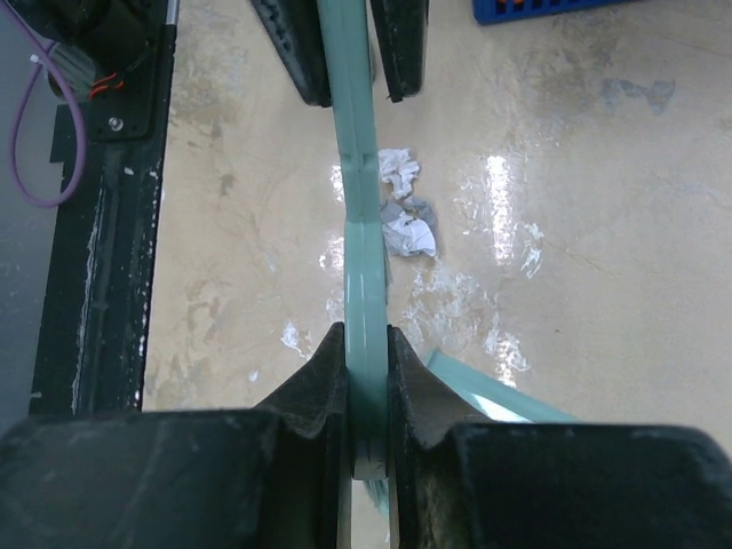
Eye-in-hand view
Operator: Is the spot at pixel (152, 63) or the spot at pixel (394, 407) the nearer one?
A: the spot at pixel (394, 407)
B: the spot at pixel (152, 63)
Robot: A
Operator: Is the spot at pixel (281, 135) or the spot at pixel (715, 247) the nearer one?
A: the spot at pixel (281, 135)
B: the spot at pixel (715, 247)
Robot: B
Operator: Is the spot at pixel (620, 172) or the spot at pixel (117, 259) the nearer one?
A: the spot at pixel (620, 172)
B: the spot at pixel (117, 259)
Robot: A
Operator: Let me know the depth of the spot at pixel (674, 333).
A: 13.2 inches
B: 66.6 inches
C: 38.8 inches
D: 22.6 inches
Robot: A
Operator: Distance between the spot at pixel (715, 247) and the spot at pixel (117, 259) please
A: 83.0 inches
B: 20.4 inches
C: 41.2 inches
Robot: B
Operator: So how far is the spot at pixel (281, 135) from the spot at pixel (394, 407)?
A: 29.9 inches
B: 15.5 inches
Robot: B
